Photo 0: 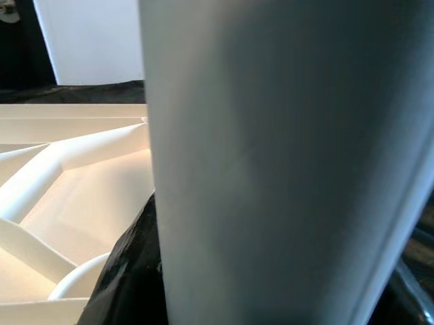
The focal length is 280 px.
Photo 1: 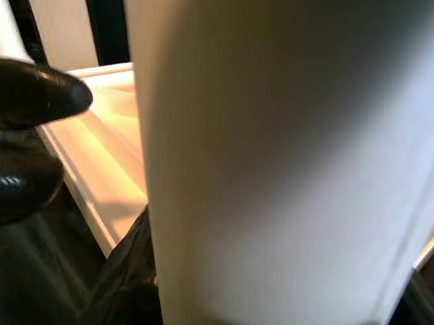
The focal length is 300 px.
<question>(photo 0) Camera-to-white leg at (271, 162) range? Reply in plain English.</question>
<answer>The white leg at (271, 162) has a depth from the camera of 51 mm.</answer>
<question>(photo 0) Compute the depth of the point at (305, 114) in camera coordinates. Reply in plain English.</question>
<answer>The camera is separated from the point at (305, 114) by 47 mm.</answer>
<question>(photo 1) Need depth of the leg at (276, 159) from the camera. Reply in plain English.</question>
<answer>The depth at the leg at (276, 159) is 46 mm.</answer>
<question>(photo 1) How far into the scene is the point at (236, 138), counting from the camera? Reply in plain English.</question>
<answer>From where the picture was taken, the point at (236, 138) is about 46 mm away.</answer>
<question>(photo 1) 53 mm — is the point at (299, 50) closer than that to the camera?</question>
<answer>yes</answer>
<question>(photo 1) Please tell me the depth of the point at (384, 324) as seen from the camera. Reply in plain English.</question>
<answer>The camera is separated from the point at (384, 324) by 61 mm.</answer>
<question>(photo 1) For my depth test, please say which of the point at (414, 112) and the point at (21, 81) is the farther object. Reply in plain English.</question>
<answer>Of the point at (414, 112) and the point at (21, 81), the more remote from the camera is the point at (21, 81).</answer>
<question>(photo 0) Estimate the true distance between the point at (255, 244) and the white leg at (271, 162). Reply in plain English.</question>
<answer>Straight-line distance, the point at (255, 244) to the white leg at (271, 162): 19 mm.</answer>
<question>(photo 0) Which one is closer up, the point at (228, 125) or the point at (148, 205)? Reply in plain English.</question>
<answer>In the comparison between the point at (228, 125) and the point at (148, 205), the closer to the camera is the point at (228, 125).</answer>
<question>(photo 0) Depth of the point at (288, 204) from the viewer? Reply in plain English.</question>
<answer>The depth of the point at (288, 204) is 54 mm.</answer>
